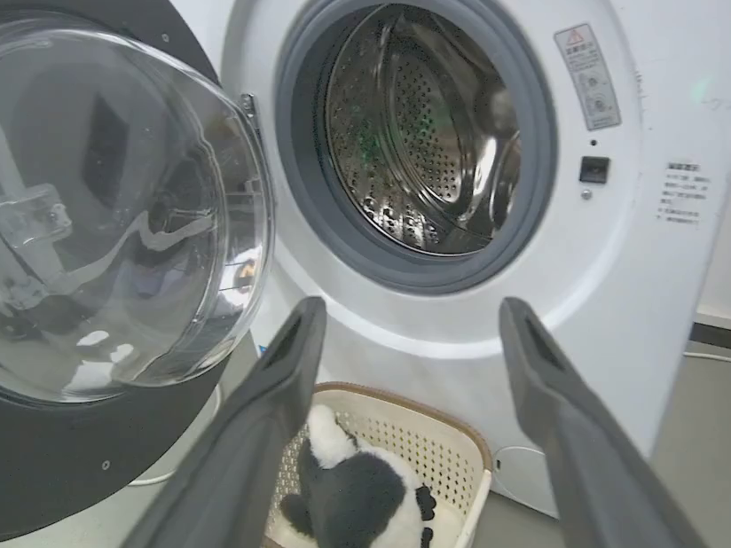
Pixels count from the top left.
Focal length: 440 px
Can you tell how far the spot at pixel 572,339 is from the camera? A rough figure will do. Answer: Its depth is about 0.41 meters.
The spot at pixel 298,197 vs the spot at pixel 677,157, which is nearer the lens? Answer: The spot at pixel 677,157 is nearer.
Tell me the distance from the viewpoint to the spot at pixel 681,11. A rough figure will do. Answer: Around 0.27 meters.
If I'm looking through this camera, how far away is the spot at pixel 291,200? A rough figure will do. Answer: Its depth is about 0.59 meters.
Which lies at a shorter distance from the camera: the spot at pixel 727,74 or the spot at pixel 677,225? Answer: The closer one is the spot at pixel 727,74.
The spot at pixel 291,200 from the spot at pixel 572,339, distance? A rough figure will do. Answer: ~0.39 meters
